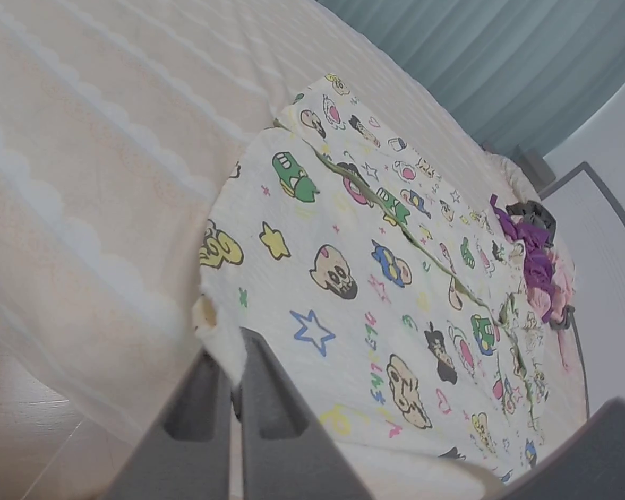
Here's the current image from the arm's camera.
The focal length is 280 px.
**Question:** How far is pixel (245,120) from where the picture was taken (mm)? A rough figure will do.
**Answer:** approx. 226 millimeters

**Question:** How far off is pixel (137,23) from whoever took this picture (mm)? A rough figure will do.
**Answer:** approx. 189 millimeters

**Question:** Would you say pixel (438,284) is behind pixel (48,377), depth-wise, from the camera's view?
**Answer:** yes

